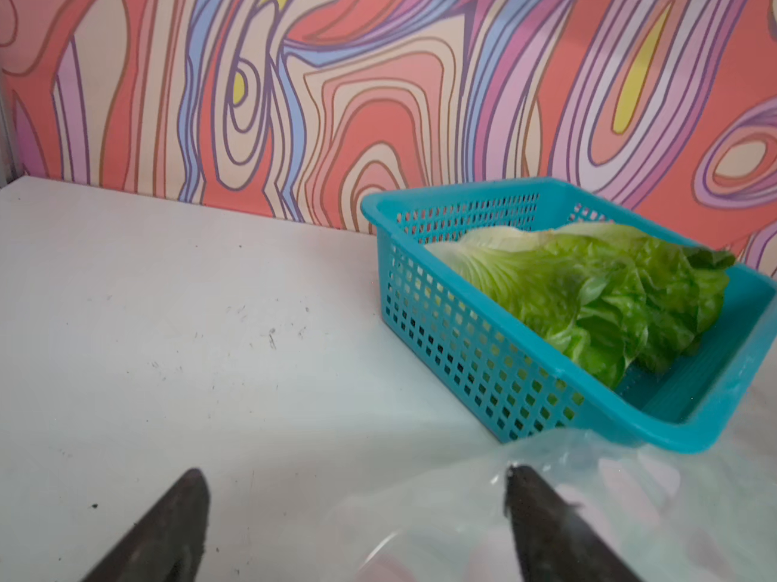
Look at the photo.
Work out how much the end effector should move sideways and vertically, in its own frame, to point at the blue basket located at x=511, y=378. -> The gripper should go 10.0 centimeters to the right and 9.0 centimeters down.
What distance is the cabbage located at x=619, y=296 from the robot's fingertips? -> About 25.8 centimeters.
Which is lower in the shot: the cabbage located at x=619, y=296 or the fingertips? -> In the shot, the fingertips appear lower than the cabbage located at x=619, y=296.
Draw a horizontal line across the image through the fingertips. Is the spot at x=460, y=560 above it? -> No.
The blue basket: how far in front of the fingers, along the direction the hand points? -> Around 13.9 centimeters forward.
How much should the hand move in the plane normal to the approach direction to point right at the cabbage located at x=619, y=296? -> To center the cabbage located at x=619, y=296 on the tool axis, the gripper moves 18.1 centimeters to the right and 5.4 centimeters down.
